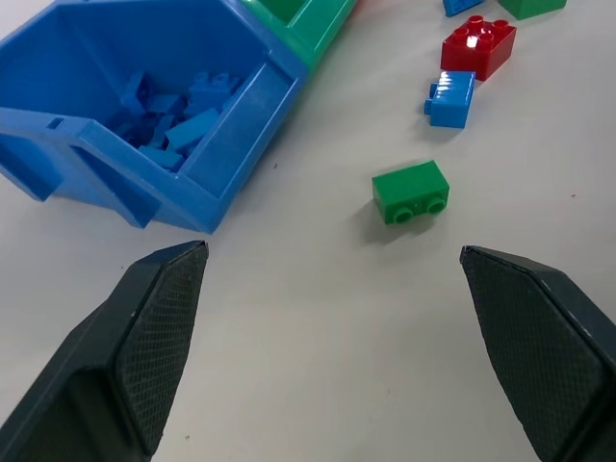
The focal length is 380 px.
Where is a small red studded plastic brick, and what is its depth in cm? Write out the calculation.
Location: (479, 45)
Endpoints: (448, 37), (510, 55)
Size in pixels = √((510 − 448)² + (55 − 37)²) = 65 px
Actual size ≈ 4.1 cm
Depth = focal length × actual size / size in pixels = 380 × 4.1 / 65 = 24.0 cm
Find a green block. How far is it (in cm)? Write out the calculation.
Location: (407, 192)
Endpoints: (376, 203), (448, 183)
Size in pixels = √((448 − 376)² + (203 − 183)²) = 75 px
Actual size ≈ 3.4 cm
Depth = focal length × actual size / size in pixels = 380 × 3.4 / 75 = 17.2 cm
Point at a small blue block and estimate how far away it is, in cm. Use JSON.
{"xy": [187, 134], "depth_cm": 22.3}
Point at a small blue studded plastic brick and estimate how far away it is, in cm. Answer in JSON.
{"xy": [448, 105], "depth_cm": 21.3}
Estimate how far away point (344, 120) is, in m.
0.24
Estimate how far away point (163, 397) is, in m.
0.07
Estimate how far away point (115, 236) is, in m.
0.23
